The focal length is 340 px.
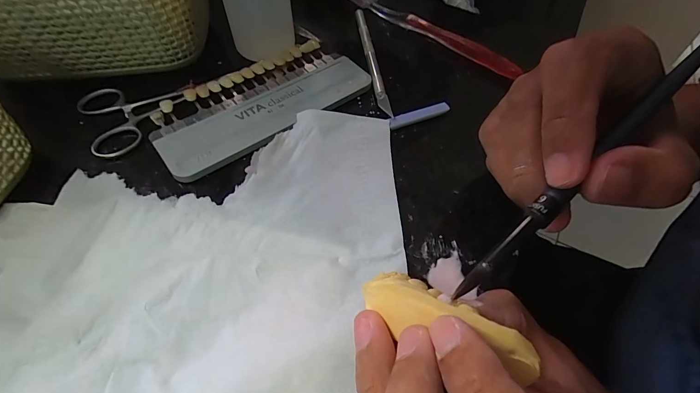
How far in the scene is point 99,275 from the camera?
162 millimetres

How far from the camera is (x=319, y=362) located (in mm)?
138

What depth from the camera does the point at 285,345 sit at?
0.14 m

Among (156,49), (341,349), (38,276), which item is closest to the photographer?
(341,349)

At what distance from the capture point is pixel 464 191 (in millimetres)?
199

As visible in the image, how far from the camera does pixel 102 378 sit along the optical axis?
0.451ft

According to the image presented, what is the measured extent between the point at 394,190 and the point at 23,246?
0.619 ft

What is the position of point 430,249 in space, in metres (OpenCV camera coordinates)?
(0.042, 0.028, 0.178)

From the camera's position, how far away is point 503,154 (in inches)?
5.58

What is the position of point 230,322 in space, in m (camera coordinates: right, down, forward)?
(-0.052, 0.054, 0.150)

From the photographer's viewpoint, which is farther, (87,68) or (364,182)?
(87,68)

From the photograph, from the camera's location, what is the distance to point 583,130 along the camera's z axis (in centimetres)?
11.0

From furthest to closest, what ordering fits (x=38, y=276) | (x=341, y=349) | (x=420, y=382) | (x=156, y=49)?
1. (x=156, y=49)
2. (x=38, y=276)
3. (x=341, y=349)
4. (x=420, y=382)

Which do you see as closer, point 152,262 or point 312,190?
point 152,262

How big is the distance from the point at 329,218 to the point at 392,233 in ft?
0.12

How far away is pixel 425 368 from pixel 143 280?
5.26 inches

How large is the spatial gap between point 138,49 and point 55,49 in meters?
0.05

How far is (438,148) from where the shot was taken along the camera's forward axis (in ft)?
0.72

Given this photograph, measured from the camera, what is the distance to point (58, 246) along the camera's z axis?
0.17 meters

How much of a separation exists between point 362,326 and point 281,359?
0.04 metres

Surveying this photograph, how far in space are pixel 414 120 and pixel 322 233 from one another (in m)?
0.10

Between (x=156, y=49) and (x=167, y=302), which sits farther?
(x=156, y=49)

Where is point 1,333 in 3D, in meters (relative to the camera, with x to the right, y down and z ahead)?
(-0.144, 0.057, 0.145)
